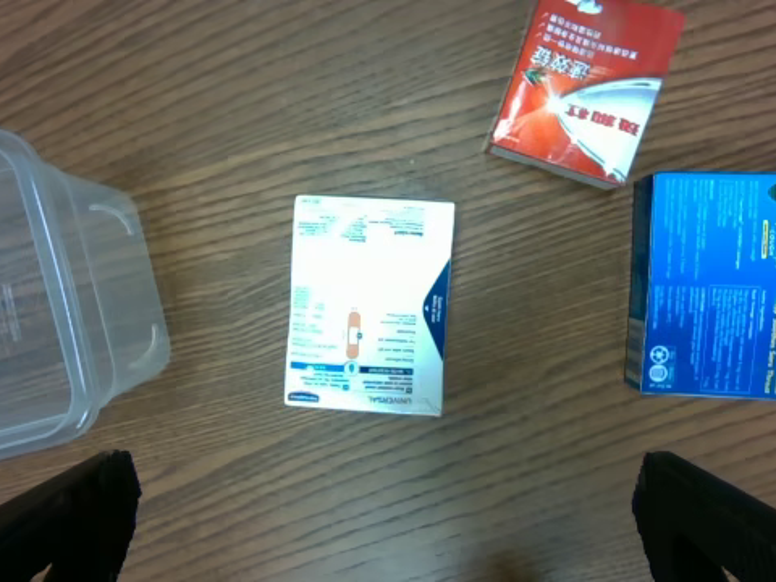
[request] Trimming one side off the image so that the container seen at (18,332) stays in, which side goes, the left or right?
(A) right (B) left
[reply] (A) right
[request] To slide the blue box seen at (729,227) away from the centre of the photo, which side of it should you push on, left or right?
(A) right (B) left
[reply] (B) left
